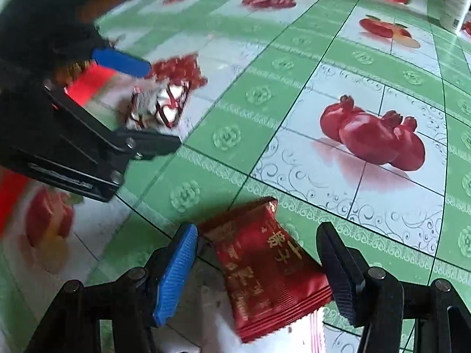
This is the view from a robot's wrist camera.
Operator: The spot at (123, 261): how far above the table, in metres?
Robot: 0.000 meters.
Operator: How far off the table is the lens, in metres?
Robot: 0.135 meters.
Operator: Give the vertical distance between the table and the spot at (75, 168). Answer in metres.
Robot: 0.065 meters.
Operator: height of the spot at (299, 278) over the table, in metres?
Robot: 0.023 meters.
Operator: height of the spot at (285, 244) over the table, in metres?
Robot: 0.024 meters.
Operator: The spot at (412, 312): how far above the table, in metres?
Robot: 0.055 meters.
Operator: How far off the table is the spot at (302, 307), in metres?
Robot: 0.022 meters.
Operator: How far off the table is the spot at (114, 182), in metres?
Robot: 0.050 meters.
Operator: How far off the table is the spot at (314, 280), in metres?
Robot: 0.023 meters.
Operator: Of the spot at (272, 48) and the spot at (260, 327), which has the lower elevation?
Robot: The spot at (272, 48).
